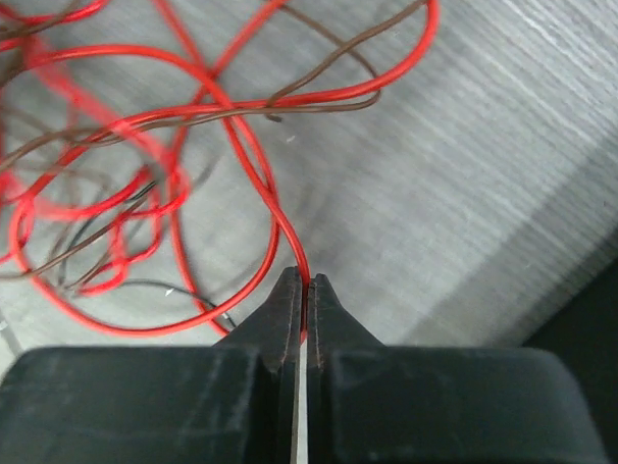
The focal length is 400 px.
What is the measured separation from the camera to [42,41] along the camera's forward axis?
0.137 m

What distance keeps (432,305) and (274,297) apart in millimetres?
78

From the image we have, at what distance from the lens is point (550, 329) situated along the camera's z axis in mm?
156

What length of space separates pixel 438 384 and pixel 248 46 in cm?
13.3

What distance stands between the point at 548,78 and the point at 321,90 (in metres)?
0.080

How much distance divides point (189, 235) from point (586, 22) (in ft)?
0.525

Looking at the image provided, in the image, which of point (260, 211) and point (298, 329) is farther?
point (260, 211)

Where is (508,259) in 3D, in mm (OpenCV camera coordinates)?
(79, 11, 157)

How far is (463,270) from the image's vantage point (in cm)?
15.8

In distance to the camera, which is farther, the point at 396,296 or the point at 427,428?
the point at 396,296

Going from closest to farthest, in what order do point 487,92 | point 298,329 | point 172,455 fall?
point 172,455 → point 298,329 → point 487,92

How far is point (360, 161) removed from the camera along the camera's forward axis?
0.483 ft

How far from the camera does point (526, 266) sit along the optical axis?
0.158 m

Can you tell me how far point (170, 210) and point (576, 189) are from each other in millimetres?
154

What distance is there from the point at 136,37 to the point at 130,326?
11.2 cm

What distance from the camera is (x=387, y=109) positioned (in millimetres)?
142

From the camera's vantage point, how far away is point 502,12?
133 millimetres

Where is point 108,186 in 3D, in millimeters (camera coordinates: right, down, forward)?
(-76, -17, 151)

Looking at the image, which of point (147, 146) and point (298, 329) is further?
point (147, 146)

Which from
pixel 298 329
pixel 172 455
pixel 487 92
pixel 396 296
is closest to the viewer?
pixel 172 455

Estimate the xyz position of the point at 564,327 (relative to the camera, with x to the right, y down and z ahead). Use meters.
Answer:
(0.096, 0.036, 0.148)

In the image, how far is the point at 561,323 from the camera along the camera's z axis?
0.152m

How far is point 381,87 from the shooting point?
0.138 metres
